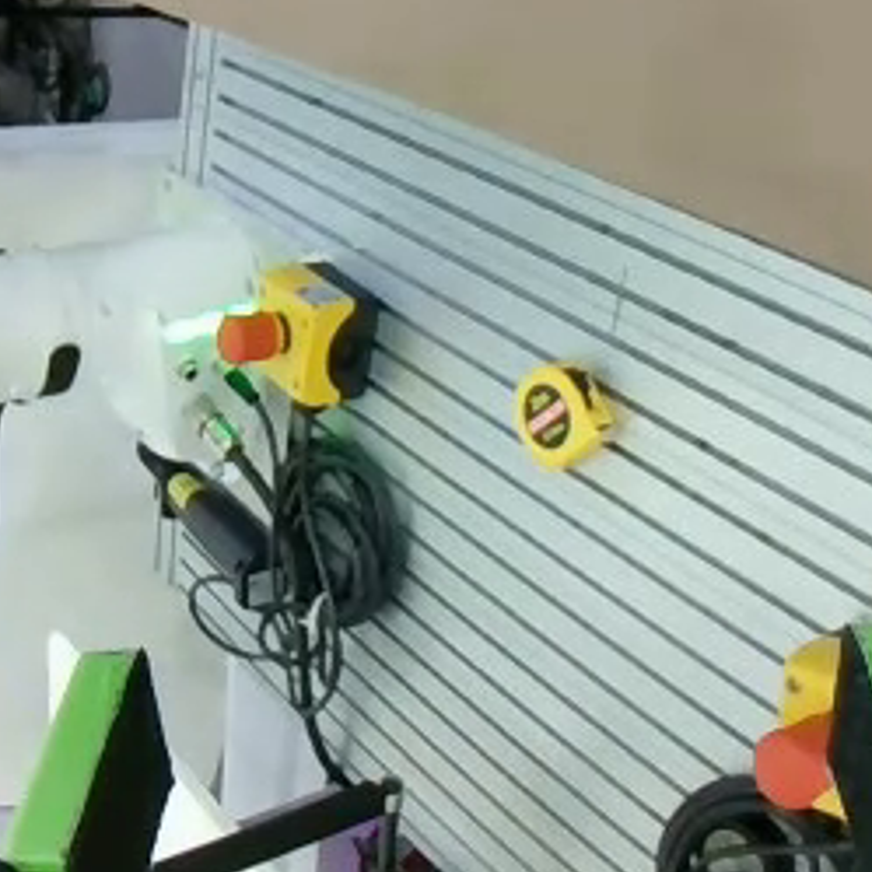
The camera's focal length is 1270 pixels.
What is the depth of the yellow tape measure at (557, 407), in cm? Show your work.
Real size ≈ 6.0 cm
Endpoints: (538, 369), (583, 459)
Apparent size = √((583 − 538)² + (459 − 369)²) = 101 px
Distance = focal length × real size / apparent size = 1270 × 6.0 / 101 = 75.4 cm
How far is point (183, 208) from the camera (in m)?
1.067
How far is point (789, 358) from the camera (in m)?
0.631
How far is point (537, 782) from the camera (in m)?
0.829
